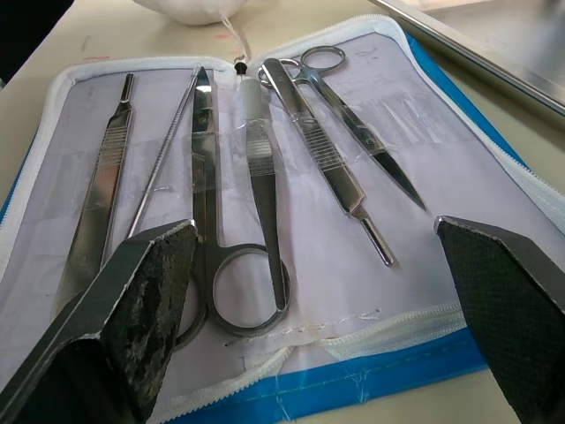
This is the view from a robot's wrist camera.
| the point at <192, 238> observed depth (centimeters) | 10.0 |
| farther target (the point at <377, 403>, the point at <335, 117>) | point at <335, 117> |
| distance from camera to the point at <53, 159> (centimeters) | 13.6 |
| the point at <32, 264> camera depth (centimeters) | 10.3 |
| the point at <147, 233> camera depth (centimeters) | 9.3 |
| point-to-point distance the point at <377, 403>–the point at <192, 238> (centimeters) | 6.3 |
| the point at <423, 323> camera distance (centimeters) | 8.6 |
